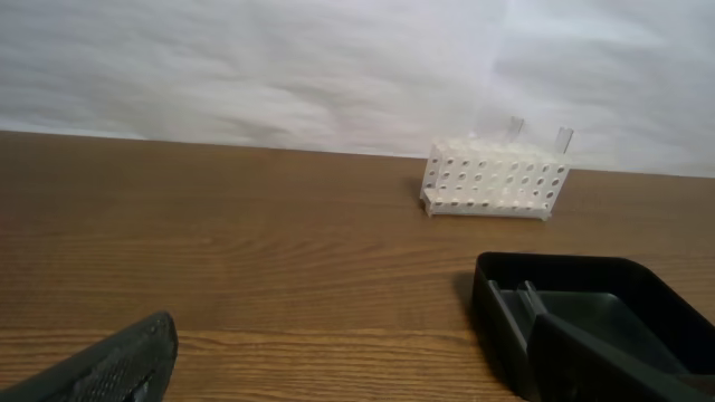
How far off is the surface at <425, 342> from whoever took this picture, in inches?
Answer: Depth: 12.0 in.
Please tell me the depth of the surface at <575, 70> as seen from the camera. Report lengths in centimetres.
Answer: 60.0 cm, roughly.
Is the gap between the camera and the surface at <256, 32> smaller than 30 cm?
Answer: no
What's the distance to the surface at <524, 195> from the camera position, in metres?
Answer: Roughly 0.490 m from the viewpoint.
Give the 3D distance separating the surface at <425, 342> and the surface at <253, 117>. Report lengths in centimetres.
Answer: Somewhere around 45.3 cm.
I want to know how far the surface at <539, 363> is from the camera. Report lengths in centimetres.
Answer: Approximately 9.1 cm.
